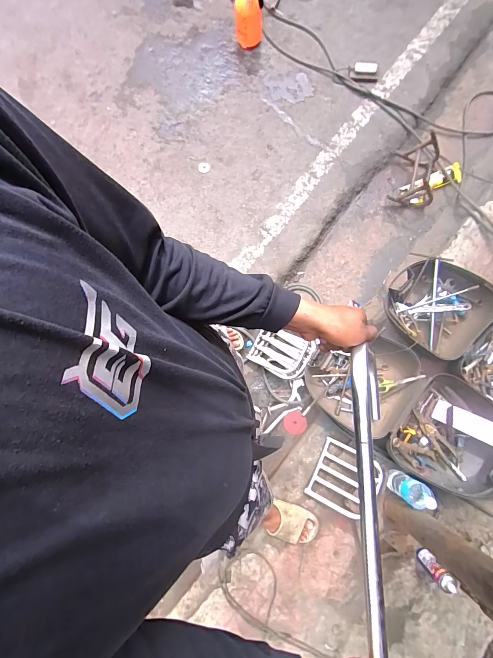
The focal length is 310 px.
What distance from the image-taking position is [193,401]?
0.819 ft

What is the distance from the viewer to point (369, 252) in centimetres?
155.7

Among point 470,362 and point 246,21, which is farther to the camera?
point 246,21

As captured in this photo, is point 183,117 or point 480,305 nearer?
point 480,305

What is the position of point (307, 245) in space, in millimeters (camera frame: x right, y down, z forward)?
(308, -420, 1554)

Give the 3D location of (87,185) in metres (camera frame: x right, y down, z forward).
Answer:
(-0.135, -0.122, 0.264)

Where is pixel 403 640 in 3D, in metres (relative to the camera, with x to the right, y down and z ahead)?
(0.603, 1.194, 1.190)

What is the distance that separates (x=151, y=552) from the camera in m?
0.191

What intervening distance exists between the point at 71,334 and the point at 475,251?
165.6 centimetres

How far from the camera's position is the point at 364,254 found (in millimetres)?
1556

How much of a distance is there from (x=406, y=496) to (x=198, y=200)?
1.541m

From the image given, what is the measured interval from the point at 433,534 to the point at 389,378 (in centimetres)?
56.2

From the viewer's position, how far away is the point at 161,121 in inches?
65.02

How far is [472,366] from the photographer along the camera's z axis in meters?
1.205

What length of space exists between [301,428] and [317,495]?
0.875ft

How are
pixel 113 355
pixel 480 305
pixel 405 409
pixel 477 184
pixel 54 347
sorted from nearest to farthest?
pixel 54 347 → pixel 113 355 → pixel 405 409 → pixel 480 305 → pixel 477 184

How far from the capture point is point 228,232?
1533 millimetres

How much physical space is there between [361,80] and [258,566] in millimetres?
2370

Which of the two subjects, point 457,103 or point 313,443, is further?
point 457,103

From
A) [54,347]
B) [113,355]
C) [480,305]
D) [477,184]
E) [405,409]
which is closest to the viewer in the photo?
[54,347]

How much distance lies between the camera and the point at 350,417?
1.271 m

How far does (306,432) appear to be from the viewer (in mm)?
1353

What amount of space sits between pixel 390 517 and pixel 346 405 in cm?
41.1
